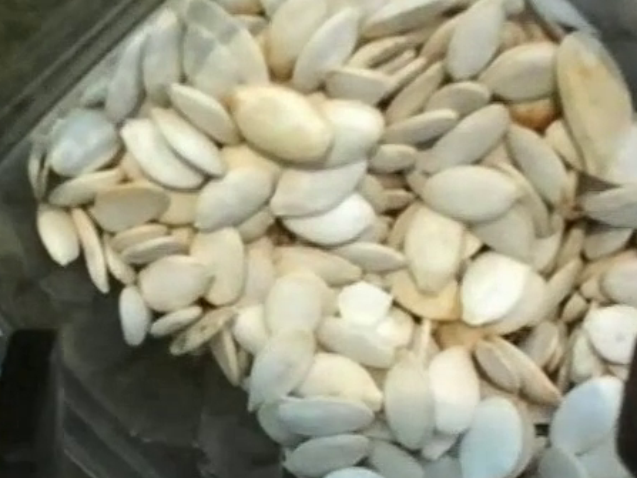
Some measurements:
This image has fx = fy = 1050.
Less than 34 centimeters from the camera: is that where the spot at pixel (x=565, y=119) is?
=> Yes.
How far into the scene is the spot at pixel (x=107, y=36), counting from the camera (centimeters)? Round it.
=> 20 centimeters.
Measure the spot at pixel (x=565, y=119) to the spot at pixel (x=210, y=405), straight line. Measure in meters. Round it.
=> 0.09 meters.
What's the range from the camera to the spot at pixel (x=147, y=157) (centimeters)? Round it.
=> 20 centimeters.
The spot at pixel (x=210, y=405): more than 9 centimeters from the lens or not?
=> Yes.
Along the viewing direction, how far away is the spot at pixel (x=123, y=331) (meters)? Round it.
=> 0.22 meters.
